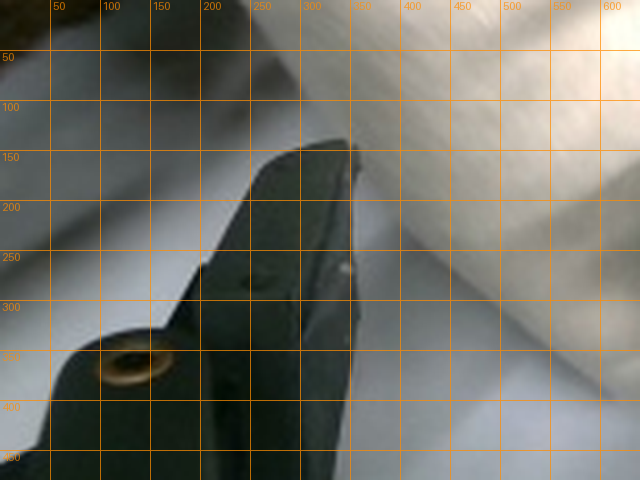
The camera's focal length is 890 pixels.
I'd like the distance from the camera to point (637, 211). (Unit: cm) Approximately 9.1 centimeters.
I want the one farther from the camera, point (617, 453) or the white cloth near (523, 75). Point (617, 453).
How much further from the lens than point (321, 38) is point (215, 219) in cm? Approximately 4.7 centimeters.
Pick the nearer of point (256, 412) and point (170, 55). Point (256, 412).
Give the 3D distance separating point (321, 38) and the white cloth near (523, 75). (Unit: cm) Approximately 2.6 centimeters.
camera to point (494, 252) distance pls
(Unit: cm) Approximately 10.5 centimeters.
